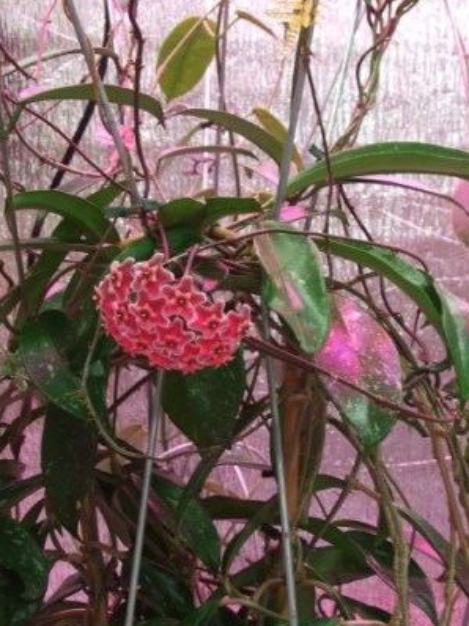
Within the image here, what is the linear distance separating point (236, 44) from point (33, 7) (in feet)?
0.71

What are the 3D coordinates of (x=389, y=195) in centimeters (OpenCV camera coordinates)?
(17, -12, 103)

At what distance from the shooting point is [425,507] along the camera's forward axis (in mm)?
1042

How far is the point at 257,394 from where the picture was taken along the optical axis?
870mm

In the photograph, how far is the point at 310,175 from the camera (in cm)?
51

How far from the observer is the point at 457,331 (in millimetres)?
517

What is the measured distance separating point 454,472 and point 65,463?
235mm

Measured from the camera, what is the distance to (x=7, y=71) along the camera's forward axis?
0.89 metres

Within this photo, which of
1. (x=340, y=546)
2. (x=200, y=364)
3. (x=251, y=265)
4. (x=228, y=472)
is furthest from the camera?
(x=228, y=472)

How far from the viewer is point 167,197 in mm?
962

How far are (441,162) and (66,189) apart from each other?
0.75 ft

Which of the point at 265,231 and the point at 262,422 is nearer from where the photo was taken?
the point at 265,231

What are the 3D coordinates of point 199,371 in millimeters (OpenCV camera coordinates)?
(-19, 32, 504)

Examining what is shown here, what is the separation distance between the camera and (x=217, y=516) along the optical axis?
0.62 metres

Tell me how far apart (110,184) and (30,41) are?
49 centimetres

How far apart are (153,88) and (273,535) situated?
0.53 metres

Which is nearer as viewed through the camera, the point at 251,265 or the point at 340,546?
the point at 251,265

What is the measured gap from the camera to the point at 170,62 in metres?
0.74

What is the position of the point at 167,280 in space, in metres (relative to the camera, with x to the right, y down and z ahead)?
(-0.03, -0.01, 0.40)

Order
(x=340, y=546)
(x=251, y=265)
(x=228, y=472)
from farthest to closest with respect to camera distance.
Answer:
(x=228, y=472), (x=340, y=546), (x=251, y=265)

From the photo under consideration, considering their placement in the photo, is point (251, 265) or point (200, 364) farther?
point (251, 265)

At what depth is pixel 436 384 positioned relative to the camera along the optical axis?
579 millimetres

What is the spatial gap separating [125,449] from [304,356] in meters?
0.10
